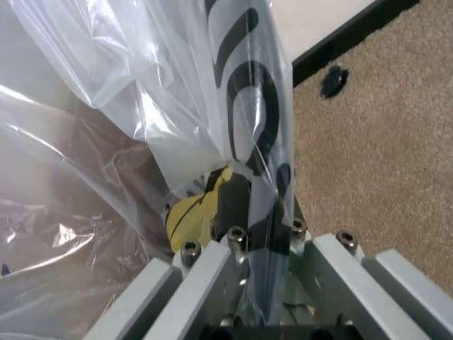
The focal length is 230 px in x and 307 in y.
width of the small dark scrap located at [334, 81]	1.5 inches.
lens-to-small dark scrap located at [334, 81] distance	17.9 inches.
